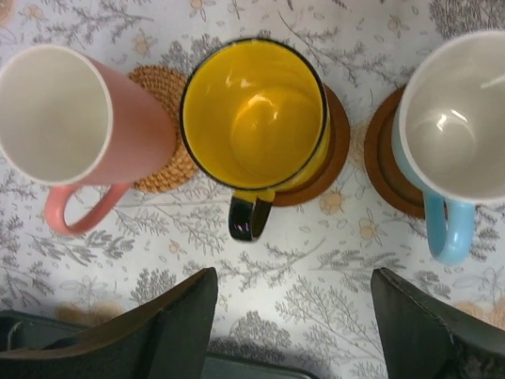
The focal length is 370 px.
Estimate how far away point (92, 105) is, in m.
0.266
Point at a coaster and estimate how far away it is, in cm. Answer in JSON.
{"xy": [181, 168], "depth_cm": 31.9}
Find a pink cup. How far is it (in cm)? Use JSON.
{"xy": [68, 117], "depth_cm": 25.5}
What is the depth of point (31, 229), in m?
0.347
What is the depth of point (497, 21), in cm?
27.2
